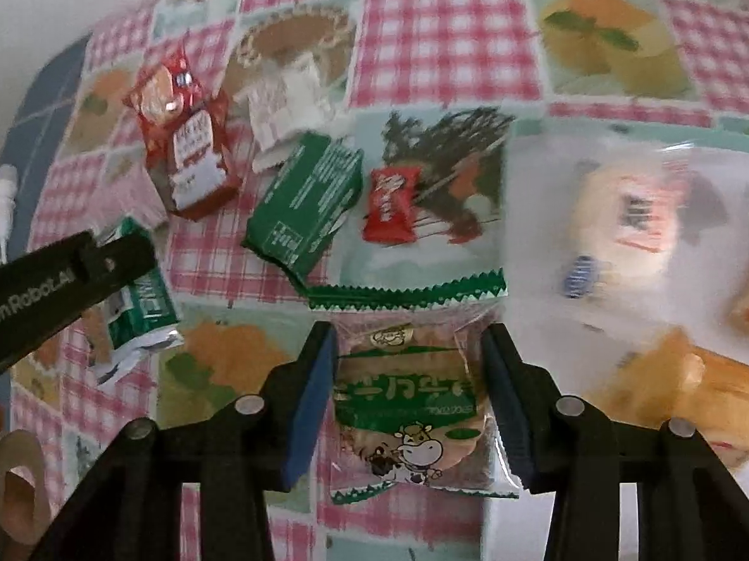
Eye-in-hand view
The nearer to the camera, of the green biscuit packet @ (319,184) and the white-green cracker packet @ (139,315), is the white-green cracker packet.
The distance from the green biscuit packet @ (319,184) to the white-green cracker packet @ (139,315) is 109 mm.
